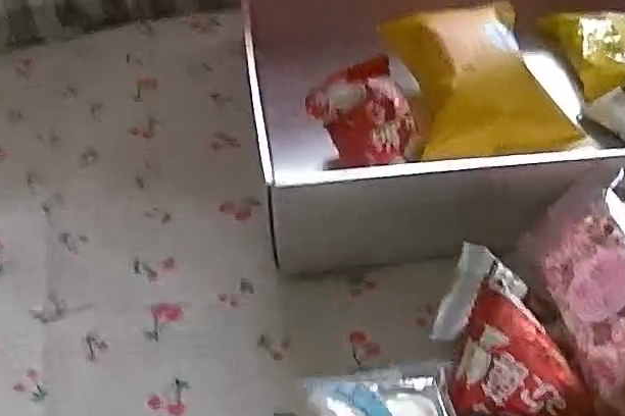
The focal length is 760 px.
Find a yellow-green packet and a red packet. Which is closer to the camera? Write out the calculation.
Yellow-green packet: pixel (611, 51), depth ≈ 38.2 cm
Red packet: pixel (366, 112), depth ≈ 31.8 cm
Compare the depths: 31.8 < 38.2
Closer: red packet
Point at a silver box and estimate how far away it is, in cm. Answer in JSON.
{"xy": [320, 229], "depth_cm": 27.7}
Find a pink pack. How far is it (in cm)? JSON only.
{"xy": [611, 311], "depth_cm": 23.4}
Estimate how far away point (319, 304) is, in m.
0.288
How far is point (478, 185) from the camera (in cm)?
27.8
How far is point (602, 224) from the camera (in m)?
0.257
